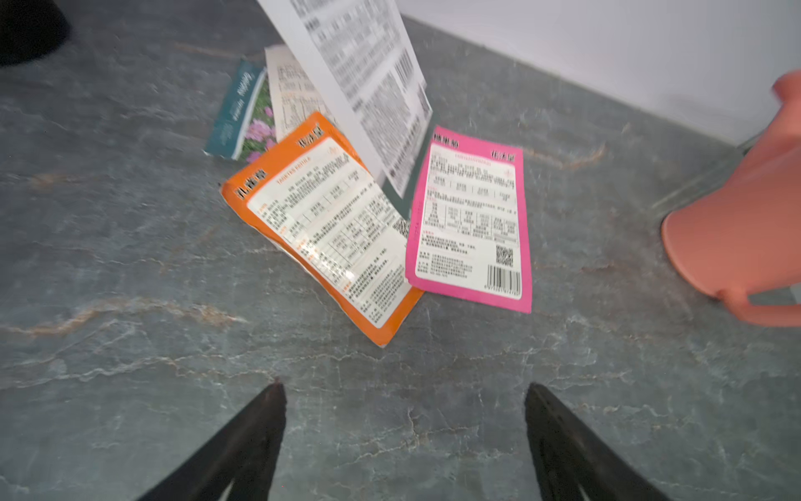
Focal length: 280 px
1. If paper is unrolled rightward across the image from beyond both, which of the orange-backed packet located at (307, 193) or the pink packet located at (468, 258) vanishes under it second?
the pink packet
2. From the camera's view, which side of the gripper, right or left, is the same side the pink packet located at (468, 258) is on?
right
